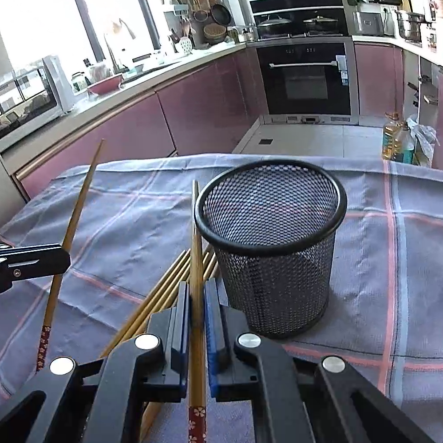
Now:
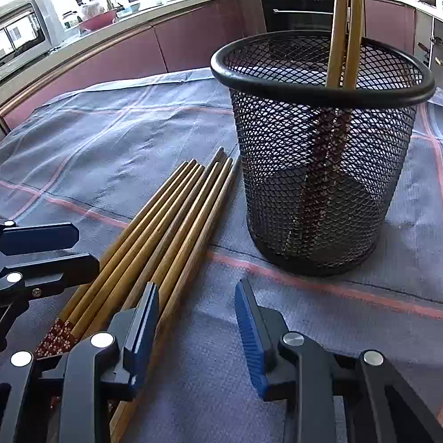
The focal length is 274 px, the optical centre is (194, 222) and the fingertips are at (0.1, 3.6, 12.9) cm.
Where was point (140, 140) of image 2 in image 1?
[148, 228]
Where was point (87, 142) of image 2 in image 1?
[104, 225]
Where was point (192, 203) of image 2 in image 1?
[190, 282]
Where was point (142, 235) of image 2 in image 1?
[154, 308]
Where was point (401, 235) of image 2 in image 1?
[345, 305]
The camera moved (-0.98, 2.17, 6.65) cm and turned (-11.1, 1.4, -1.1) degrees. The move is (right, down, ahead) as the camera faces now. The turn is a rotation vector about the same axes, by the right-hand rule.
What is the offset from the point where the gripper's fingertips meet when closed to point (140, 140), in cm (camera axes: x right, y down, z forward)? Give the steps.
Same point in image 1: (148, 228)
Lens distortion: too large to triangulate
Estimated depth ≈ 24.9 cm
Right of the camera ≈ -5.2 cm
Down from the camera ≈ -7.8 cm
From the fingertips = (right, down, depth) - fingertips = (-5.2, -7.8, 24.9) - (0.1, 3.6, 12.9) = (-5.3, -11.4, 12.0) cm
Between the fingers? no
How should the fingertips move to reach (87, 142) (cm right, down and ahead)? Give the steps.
Same point in image 1: (104, 225)
Lens distortion: too large to triangulate
Estimated depth ≈ 27.8 cm
Right of the camera ≈ -12.0 cm
Down from the camera ≈ -8.9 cm
From the fingertips = (right, down, depth) - fingertips = (-12.0, -8.9, 27.8) - (0.1, 3.6, 12.9) = (-12.1, -12.5, 14.9) cm
Between the fingers? no
